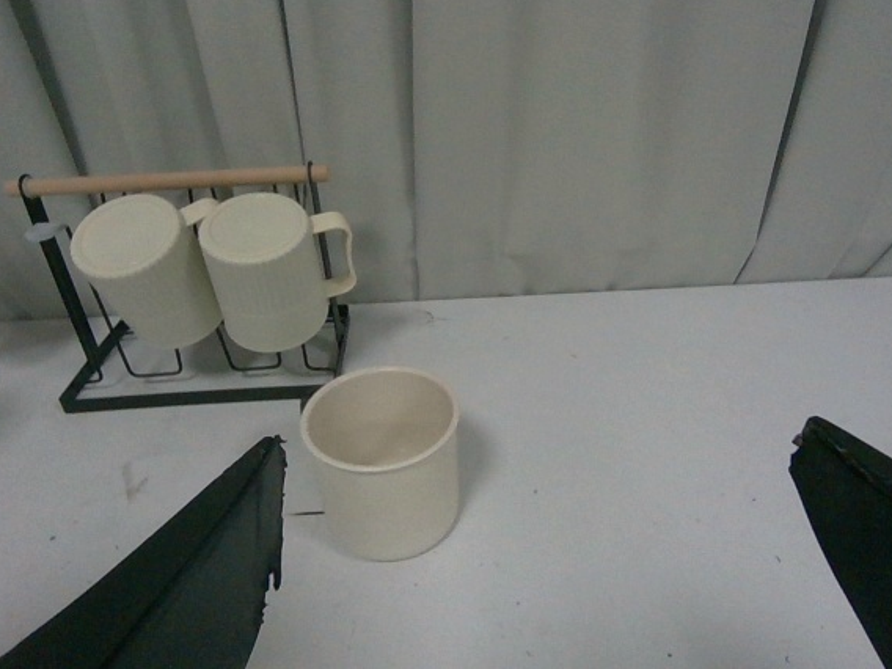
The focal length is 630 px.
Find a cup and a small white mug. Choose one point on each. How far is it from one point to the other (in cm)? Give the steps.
Cup: at (377, 429), depth ≈ 44.4 cm
Small white mug: at (134, 245), depth ≈ 42.6 cm
Gap in the image plane ≈ 20.9 cm
Depth gap = 44.4 − 42.6 = 1.8 cm
Total distance = √(gap in the image plane² + depth gap²) = √(20.9² + 1.8²) = 21.0 cm
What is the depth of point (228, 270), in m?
0.424
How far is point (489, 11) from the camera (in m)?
0.482
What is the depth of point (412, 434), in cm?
44.7
